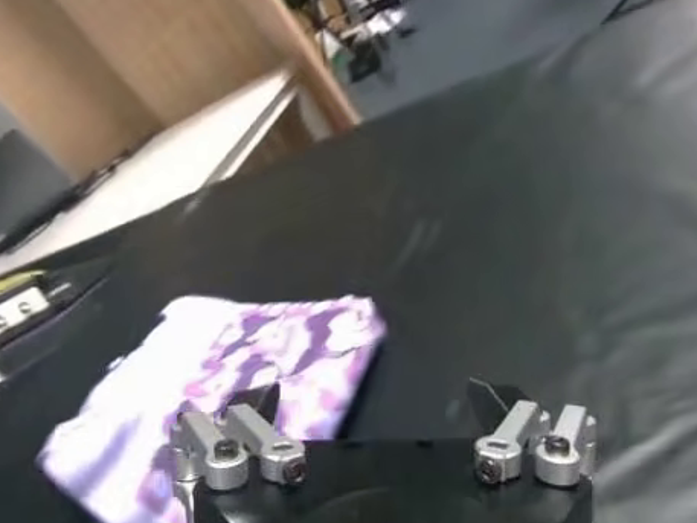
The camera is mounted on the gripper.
distance from camera to the point at [343, 264] in centimetres?
42.2 cm

Which object lies further away from the lens, the point at [664, 240] or the point at [250, 188]?
the point at [250, 188]

Compare the depth of the point at [485, 494] and the point at [624, 296]; which is closer to the camera?
the point at [485, 494]

Which of the point at [57, 48] or the point at [375, 177] is the shorter distance from the camera?
the point at [375, 177]

Work out how far the point at [343, 264] is from the point at [664, 240]. Report lengths in centimetres.
23.4 cm

